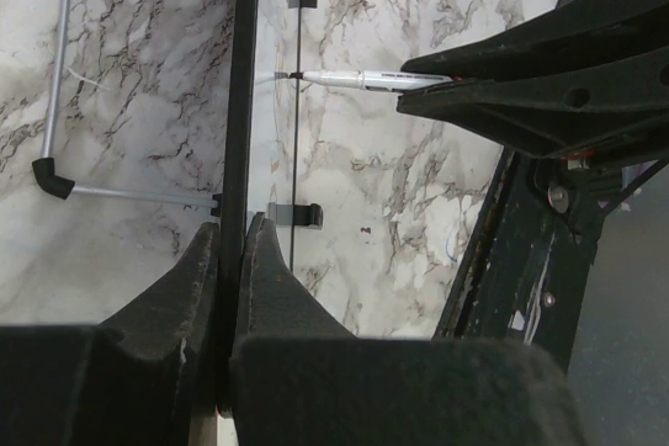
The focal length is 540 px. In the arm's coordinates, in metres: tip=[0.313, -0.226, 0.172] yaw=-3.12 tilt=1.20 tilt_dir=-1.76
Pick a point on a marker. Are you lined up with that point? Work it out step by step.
Marker: at (357, 79)
Going straight down, the gripper lands at: (104, 273)
Offset right in the picture ≈ 0.090 m
Offset up in the picture ≈ 0.088 m
Picture right, in the arm's axes = (cos(yaw), sin(yaw)) = (cos(-3.12), sin(-3.12)) = (-1.000, -0.022)
Picture up, in the arm's axes = (-sin(yaw), cos(yaw)) = (0.022, -1.000)
Move = offset right × picture right + offset up × picture up = 0.090 × (-1.000, -0.022) + 0.088 × (0.022, -1.000) = (-0.088, -0.090) m
Goal = tip + move = (0.313, -0.226) + (-0.088, -0.090) = (0.225, -0.316) m
Length of the move = √((-0.088)² + (-0.090)²) = 0.126 m
Lined up (within 0.02 m)? 0.126 ≥ 0.02, so no
